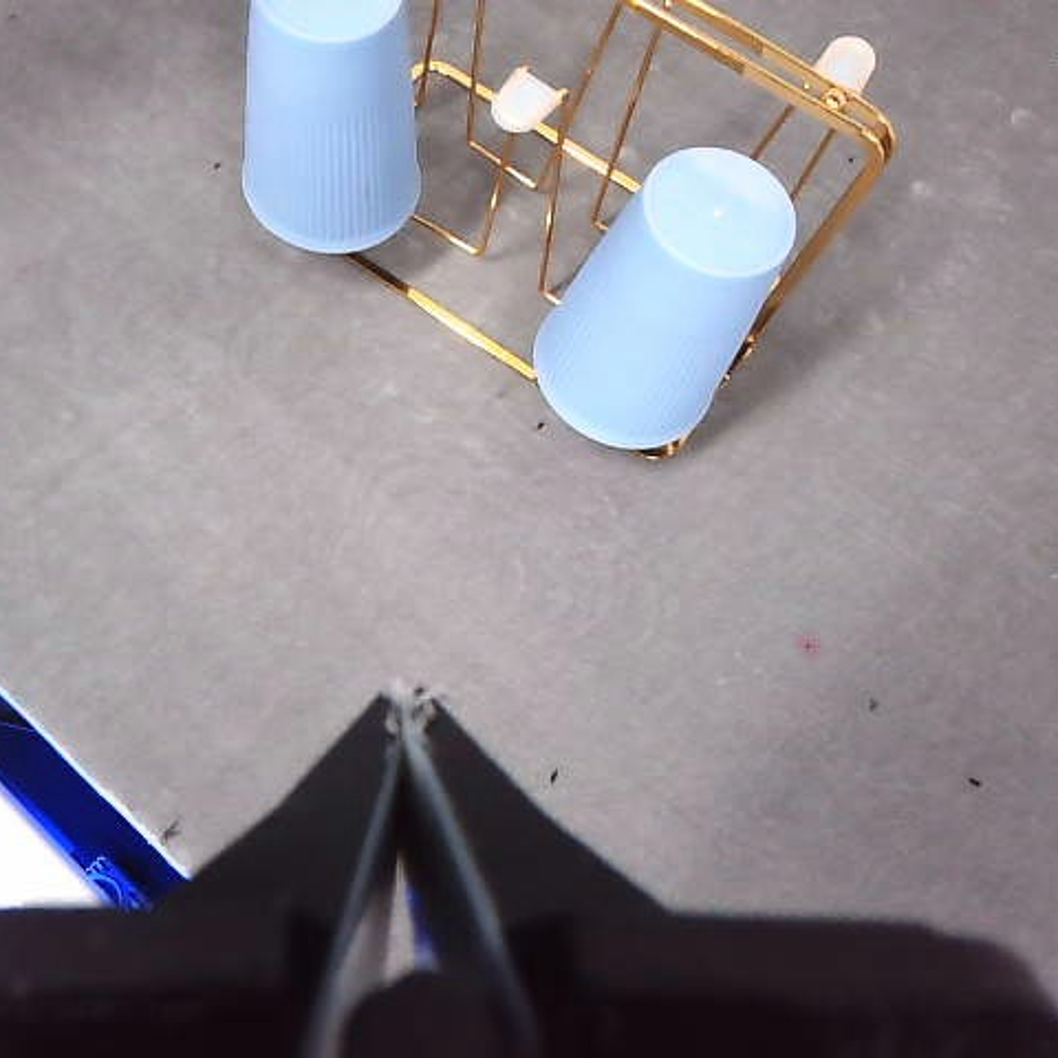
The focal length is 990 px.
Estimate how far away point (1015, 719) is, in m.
0.448
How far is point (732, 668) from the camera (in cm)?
44.8
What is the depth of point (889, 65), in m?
0.564
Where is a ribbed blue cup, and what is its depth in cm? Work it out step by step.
Location: (331, 181)
Endpoints: (245, 126), (415, 126)
Size in pixels = 415 - 245 = 170 px
Real size ≈ 6.9 cm
Distance = focal length * real size / size in pixels = 990 * 6.9 / 170 = 40.2 cm
